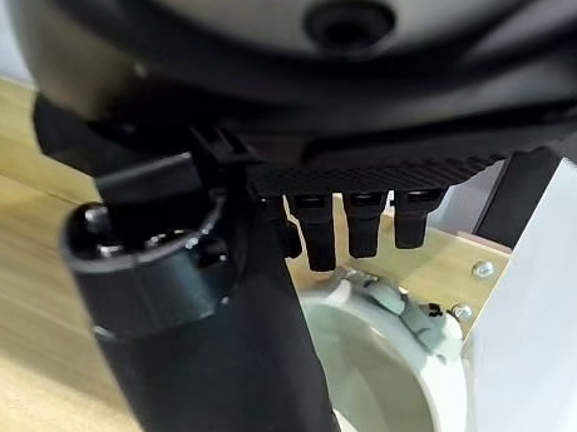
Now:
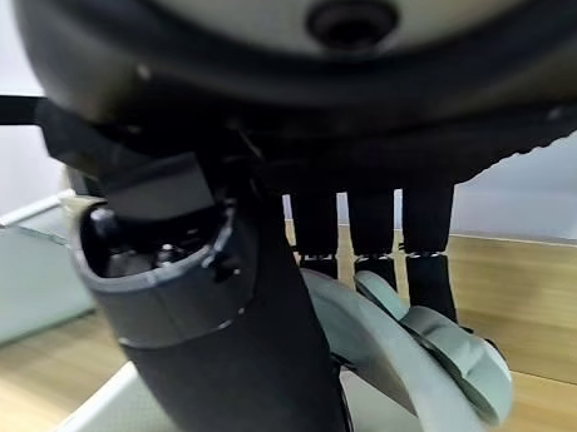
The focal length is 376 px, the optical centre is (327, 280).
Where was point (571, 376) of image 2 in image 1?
hidden
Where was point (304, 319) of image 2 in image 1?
on the gripper
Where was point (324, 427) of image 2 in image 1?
on the gripper
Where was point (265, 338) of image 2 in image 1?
on the gripper
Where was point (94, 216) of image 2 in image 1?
on the gripper
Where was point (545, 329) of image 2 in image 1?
hidden
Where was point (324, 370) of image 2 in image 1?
on the gripper
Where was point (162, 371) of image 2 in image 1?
on the gripper
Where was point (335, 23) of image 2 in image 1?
on the gripper
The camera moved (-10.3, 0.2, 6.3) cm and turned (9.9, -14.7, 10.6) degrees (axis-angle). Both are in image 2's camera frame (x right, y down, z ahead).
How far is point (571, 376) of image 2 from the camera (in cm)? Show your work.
In image 1: hidden, so can't triangulate
Estimated depth ≈ 22.6 cm
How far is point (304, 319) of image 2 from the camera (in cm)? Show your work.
In image 1: it moves with the camera, so can't triangulate
Estimated depth ≈ 7.0 cm
